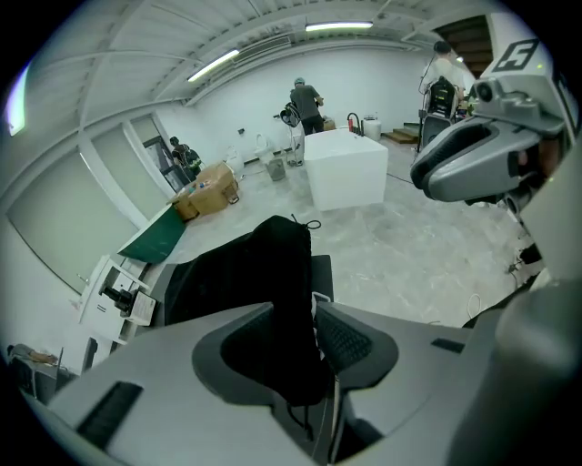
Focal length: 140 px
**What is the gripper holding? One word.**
Nothing

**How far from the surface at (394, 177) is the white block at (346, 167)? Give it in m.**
Roughly 1.02 metres.

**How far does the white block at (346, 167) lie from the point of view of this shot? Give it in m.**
Depth: 1.12 metres.

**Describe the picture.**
A fisheye view of a white-walled room with a few people standing in the background, a large white block on a grey floor, cardboard boxes, and grey robot parts and a black cloth-like item in the foreground.

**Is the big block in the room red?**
No, the big block is white.

